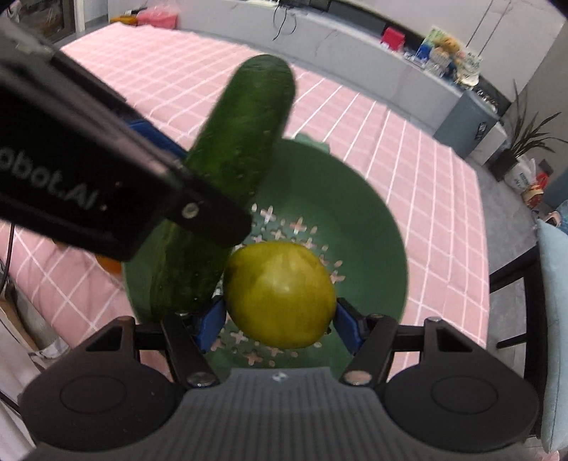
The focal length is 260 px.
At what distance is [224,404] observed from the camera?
0.156ft

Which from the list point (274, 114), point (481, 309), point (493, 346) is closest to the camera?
point (274, 114)

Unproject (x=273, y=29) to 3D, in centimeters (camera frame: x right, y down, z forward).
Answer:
(-4.9, -135.6, 131.6)

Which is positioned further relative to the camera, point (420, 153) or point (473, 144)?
point (473, 144)

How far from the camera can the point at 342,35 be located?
120.0 cm

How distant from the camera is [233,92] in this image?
0.299 ft

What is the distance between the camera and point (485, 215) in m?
1.142

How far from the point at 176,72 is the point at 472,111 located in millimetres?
1396

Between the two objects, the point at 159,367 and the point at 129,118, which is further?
the point at 159,367

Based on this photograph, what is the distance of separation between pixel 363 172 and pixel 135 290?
12.29 inches

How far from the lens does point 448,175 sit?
41.1 centimetres

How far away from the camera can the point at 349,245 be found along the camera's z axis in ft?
0.769

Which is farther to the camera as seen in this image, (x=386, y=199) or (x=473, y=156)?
(x=473, y=156)

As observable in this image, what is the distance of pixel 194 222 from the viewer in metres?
0.082

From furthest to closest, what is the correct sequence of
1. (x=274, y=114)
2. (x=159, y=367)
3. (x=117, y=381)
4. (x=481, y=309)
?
(x=481, y=309) > (x=159, y=367) > (x=274, y=114) > (x=117, y=381)

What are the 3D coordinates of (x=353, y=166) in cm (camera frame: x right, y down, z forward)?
(10.0, -10.0, 34.7)

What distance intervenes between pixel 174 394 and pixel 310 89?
1.669 feet

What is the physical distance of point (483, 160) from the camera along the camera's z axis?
1.353m

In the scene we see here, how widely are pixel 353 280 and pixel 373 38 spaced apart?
5.895 feet

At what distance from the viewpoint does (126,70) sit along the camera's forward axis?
37.5 centimetres

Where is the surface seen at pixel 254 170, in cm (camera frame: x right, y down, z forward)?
(-1.1, -2.8, 10.4)

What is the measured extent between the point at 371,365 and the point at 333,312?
0.207 ft

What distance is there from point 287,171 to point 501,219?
161.7cm
